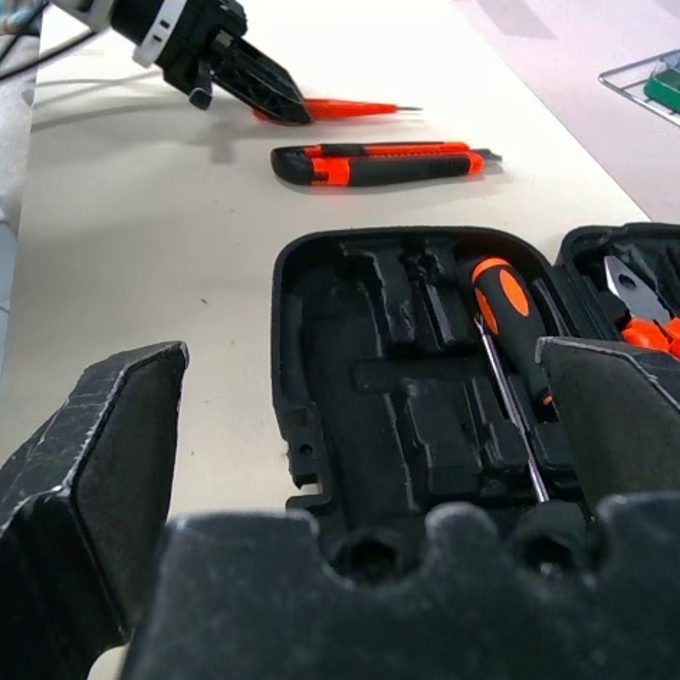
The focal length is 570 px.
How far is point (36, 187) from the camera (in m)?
0.33
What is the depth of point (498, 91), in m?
0.47
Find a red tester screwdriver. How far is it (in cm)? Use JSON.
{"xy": [391, 161], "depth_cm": 35.6}
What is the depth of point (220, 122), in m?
0.40
